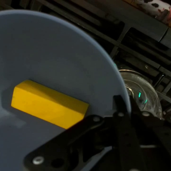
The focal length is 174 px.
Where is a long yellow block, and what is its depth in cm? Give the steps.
Location: (49, 104)
Opposite edges: (42, 119), (54, 90)
Span in the image = sqrt((54 - 42)**2 + (119 - 90)**2) = 31 px
Actual span ~ 3.9 cm
Depth = focal length * actual span / span in the image = 174 * 3.9 / 31 = 21.9 cm
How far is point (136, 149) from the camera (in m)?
0.08
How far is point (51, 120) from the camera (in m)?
0.22
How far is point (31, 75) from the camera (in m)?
0.22
